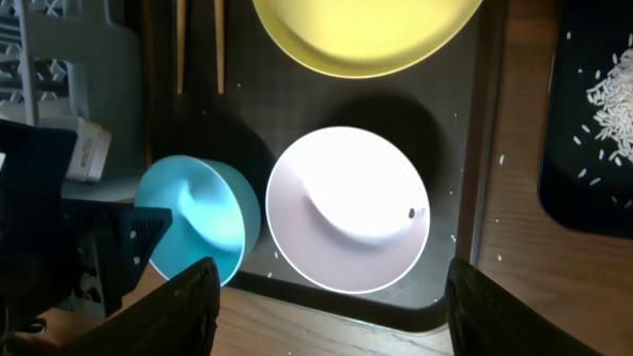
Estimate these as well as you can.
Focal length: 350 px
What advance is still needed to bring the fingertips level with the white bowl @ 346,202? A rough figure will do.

Roughly 0.18 m ahead of the tips.

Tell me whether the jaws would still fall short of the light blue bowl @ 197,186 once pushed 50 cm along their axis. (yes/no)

No.

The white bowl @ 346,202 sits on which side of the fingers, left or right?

Confirmed: right.

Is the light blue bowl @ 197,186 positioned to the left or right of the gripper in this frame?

Should be left.

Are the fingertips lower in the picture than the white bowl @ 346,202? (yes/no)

Yes.

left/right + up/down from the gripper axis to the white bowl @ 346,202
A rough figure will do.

Aligning the claw with the white bowl @ 346,202 in the gripper's own frame takes 0.01 m to the right and 0.08 m down.

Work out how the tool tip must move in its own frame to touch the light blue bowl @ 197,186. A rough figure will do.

Move the gripper 0.13 m to the left, 0.09 m down and 0.23 m forward.

